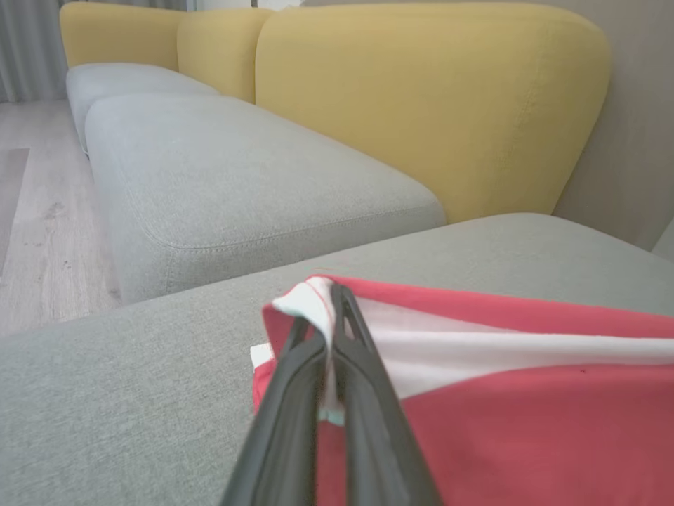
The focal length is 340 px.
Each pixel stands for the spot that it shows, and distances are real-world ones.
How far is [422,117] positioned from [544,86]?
0.760ft

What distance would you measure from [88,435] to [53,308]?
0.781 m

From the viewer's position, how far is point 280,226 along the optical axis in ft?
1.590

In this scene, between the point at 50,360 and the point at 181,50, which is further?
the point at 181,50

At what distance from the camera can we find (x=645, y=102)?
677 millimetres

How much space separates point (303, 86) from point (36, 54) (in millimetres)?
2702

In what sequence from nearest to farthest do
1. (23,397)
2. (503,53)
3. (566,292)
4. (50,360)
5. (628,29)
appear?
(23,397), (50,360), (566,292), (503,53), (628,29)

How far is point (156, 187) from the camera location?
0.526 m

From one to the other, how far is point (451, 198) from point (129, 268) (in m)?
0.602

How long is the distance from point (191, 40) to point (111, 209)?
1801 mm

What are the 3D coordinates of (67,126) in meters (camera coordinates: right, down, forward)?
(-1.642, -0.775, 2.027)

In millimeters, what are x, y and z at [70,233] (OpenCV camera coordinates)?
(-812, -59, 1009)

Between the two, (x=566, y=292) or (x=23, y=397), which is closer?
(x=23, y=397)

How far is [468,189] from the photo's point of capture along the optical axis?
2.288 feet

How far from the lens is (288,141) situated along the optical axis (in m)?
0.784

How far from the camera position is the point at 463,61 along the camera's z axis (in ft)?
2.175

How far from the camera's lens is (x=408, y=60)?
76.2cm

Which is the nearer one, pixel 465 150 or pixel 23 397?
pixel 23 397

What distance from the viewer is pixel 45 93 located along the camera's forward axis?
8.464 ft

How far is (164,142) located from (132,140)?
0.302ft

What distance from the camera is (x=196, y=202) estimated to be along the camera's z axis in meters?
0.484

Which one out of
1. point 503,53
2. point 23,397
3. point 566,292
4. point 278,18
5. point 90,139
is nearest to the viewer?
point 23,397

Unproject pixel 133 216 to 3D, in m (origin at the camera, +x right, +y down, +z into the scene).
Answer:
(-0.290, -0.052, 0.481)
